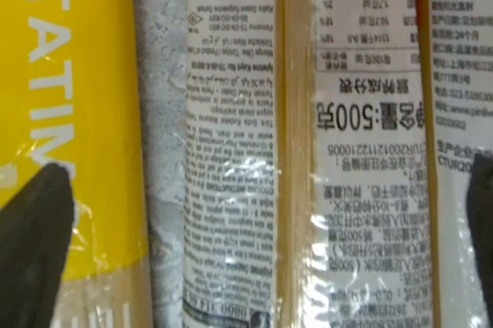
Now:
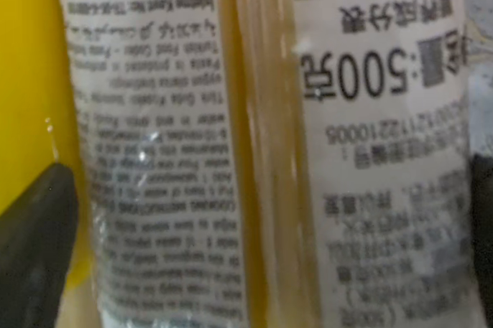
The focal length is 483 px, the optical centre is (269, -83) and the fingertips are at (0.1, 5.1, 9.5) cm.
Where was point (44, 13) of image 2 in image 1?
[125, 89]
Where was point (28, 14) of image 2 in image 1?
[115, 89]
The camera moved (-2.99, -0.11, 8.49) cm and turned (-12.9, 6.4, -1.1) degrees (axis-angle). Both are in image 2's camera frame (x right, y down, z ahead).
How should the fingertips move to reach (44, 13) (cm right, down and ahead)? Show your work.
Match in image 1: (125, 89)
Lens distortion: small, but non-square pixels can throw off triangulation
Depth by eye: about 10.5 cm
Right of the camera = (x - centre x) * depth / focal length = (44 - 269) * 10.5 / 483 = -4.9 cm
Down from the camera = (y - centre y) * depth / focal length = (13 - (-83)) * 10.5 / 483 = 2.1 cm
Offset = (right, down, depth) - fingertips = (-4.9, 2.1, 10.5) - (0.1, 5.1, 9.5) = (-5.0, -3.0, 1.0) cm
If I closed now, would that point be between the fingertips? no
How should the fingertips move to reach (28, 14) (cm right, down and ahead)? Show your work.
Match in image 1: (115, 89)
Lens distortion: small, but non-square pixels can throw off triangulation
Depth by eye: about 10.3 cm
Right of the camera: about -5.1 cm
Down from the camera: about 1.9 cm
Offset = (right, down, depth) - fingertips = (-5.1, 1.9, 10.3) - (0.1, 5.1, 9.5) = (-5.2, -3.2, 0.8) cm
If I closed now, would that point be between the fingertips? no
